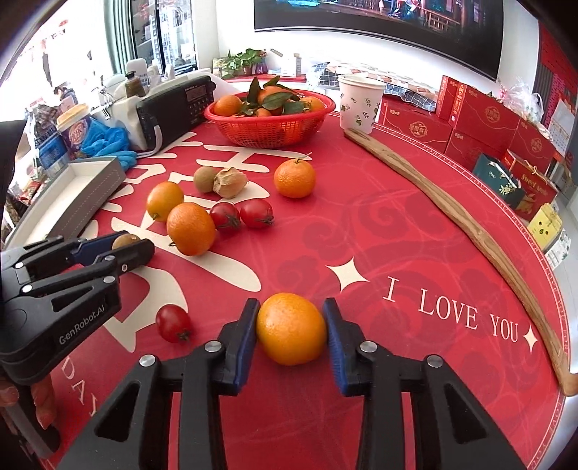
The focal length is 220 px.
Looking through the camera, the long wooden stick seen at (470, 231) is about 163mm away.
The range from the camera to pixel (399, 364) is 70mm.
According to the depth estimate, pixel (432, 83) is 1083mm from the camera.
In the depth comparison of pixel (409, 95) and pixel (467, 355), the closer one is pixel (467, 355).
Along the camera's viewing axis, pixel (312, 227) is 172mm out.
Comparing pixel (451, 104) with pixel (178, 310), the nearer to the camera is pixel (178, 310).
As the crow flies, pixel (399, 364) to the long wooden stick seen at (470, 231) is 171mm.
